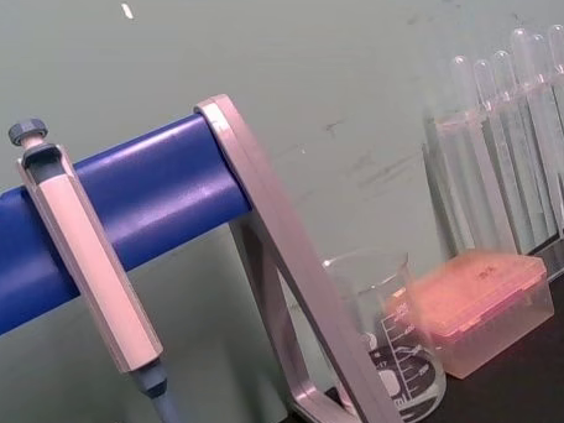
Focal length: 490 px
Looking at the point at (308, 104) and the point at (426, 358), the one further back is the point at (308, 104).
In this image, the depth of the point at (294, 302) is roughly 0.469 metres.
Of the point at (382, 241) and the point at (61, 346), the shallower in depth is the point at (61, 346).
